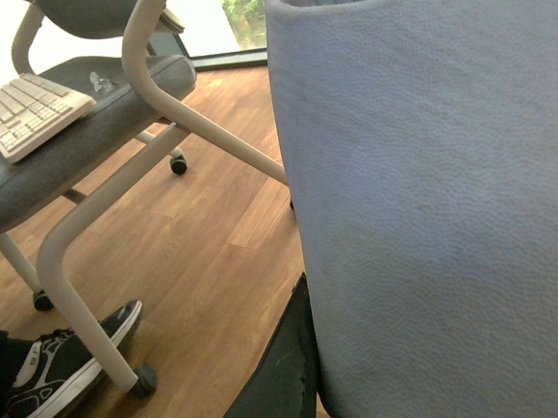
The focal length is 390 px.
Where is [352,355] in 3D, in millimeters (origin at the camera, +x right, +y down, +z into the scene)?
(13, 26, 67)

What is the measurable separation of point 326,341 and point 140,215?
1.136m

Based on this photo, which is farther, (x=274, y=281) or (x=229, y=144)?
(x=274, y=281)

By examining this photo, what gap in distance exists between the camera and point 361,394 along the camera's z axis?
6.6 cm

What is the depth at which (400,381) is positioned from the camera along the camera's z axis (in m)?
0.064

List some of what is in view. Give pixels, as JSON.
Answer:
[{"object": "pale blue slide", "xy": [441, 192]}]

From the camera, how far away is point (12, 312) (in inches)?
38.99

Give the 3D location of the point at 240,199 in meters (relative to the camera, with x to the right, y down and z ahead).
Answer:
(-0.102, -0.026, 1.037)

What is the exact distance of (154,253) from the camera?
38.72 inches

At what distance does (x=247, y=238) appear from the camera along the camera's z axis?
912 millimetres

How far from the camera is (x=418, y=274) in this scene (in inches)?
2.40

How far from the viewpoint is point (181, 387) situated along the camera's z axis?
0.692m

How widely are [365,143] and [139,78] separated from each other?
50.5 centimetres

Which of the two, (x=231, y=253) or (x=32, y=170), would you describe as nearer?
(x=32, y=170)

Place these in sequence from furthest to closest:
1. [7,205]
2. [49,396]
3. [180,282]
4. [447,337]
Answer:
1. [180,282]
2. [49,396]
3. [7,205]
4. [447,337]

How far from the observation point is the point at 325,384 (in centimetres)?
6.8
